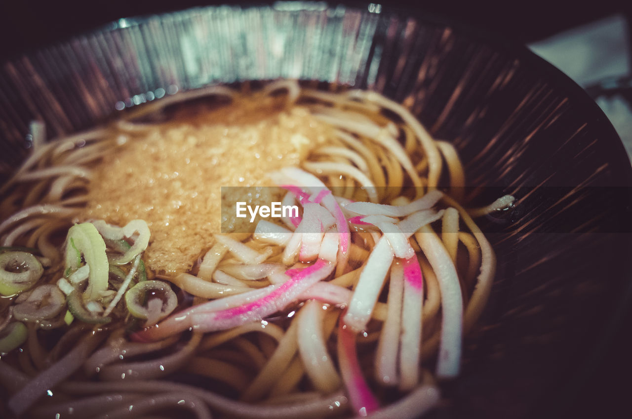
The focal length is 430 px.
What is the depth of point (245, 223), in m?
0.14
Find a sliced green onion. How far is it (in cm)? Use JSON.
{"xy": [91, 256], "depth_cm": 12.3}
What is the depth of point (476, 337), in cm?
10.8
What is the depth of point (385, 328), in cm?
11.1
